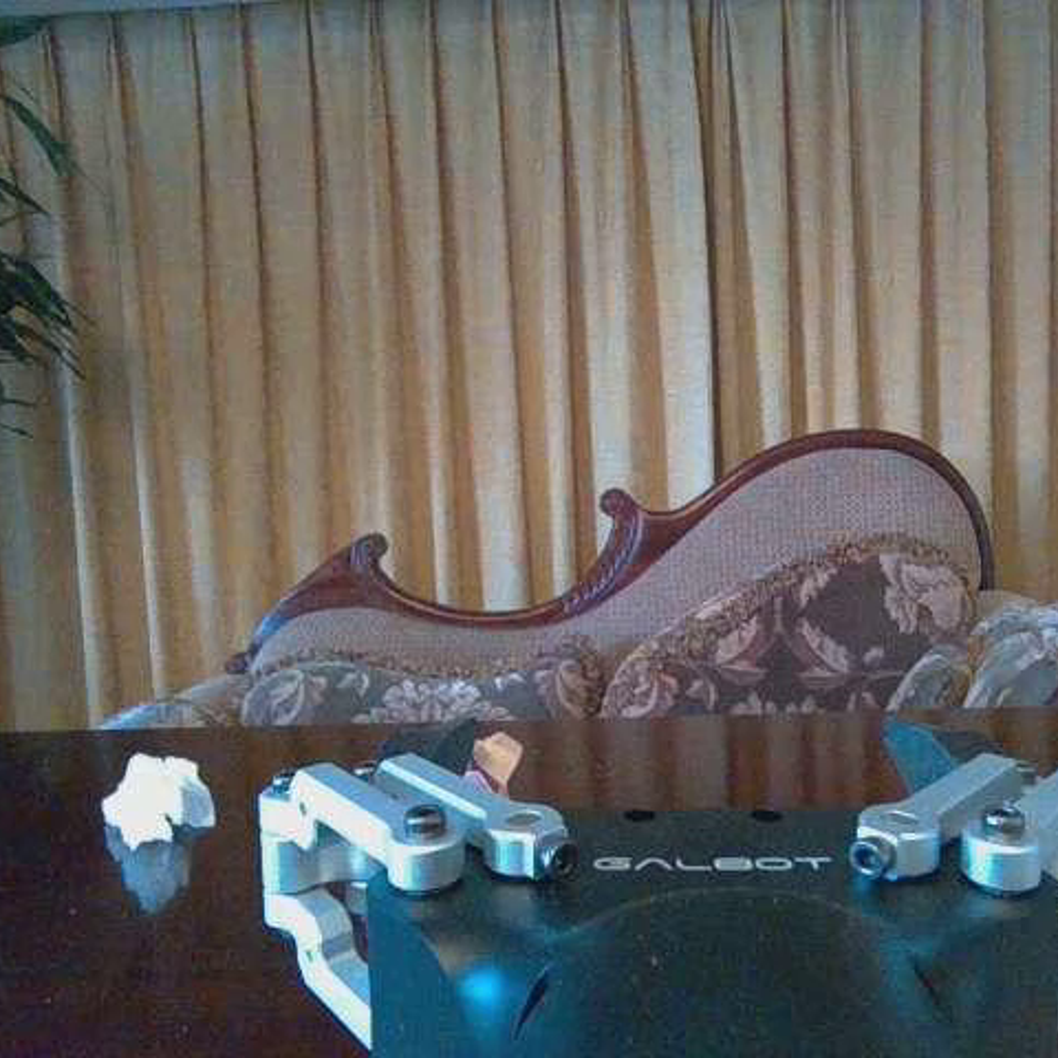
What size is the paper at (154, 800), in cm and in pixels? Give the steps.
Real size ≈ 5.6 cm
Edge pixels: (139, 755), (169, 841)
Apparent size = √((169 − 139)² + (841 − 755)²) = 91 px
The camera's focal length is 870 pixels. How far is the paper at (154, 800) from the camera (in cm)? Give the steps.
Distance from the camera = focal length × real size ÷ apparent size = 870 × 5.6 ÷ 91 = 53.5 cm
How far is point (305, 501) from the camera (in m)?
2.49
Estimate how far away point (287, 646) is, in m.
1.89
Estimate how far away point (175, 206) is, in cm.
243.1
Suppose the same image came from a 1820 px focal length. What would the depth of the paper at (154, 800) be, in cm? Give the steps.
Distance from the camera = focal length × real size ÷ apparent size = 1820 × 5.6 ÷ 91 = 112.0 cm
